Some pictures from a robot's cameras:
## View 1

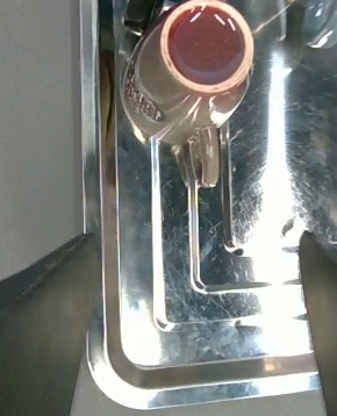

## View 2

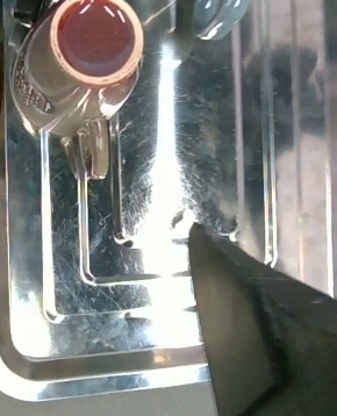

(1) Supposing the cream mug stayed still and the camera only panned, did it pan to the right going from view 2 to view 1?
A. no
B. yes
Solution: A. no
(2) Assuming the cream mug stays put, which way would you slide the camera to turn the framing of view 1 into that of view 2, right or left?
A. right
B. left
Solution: A. right
